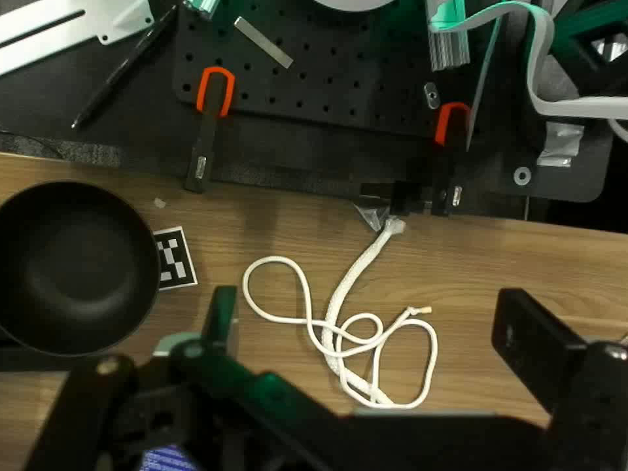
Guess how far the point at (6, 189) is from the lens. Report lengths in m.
0.488 meters

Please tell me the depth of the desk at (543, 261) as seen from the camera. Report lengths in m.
0.647 meters

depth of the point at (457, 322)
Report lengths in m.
0.633 meters

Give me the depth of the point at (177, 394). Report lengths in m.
0.108 meters

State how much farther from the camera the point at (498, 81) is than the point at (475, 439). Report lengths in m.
0.393 meters

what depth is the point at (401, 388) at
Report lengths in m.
0.631 meters

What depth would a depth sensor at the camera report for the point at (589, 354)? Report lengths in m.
0.121 meters

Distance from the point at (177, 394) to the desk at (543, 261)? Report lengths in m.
0.630 meters

